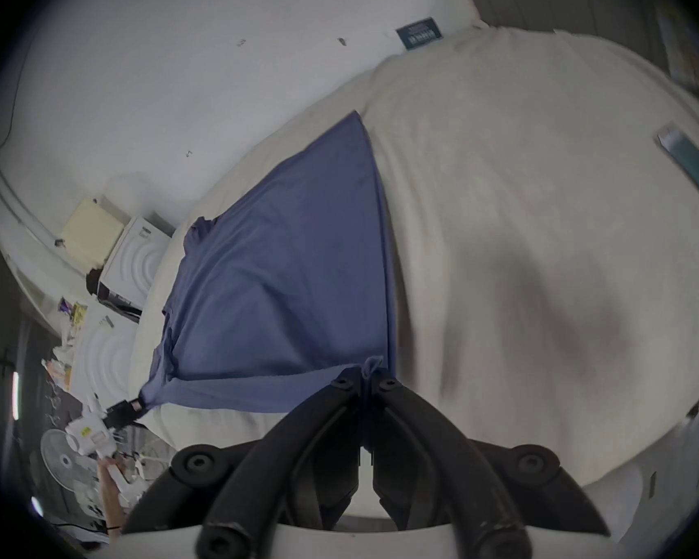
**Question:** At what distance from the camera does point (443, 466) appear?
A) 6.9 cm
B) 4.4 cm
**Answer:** B)

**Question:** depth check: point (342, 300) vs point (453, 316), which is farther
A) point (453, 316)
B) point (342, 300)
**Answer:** B)

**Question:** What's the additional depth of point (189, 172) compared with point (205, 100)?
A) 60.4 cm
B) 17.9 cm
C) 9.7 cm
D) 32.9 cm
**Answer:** D)

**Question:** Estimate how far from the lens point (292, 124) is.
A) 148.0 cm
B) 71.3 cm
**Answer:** B)

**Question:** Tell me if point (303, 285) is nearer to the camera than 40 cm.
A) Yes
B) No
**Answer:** A)

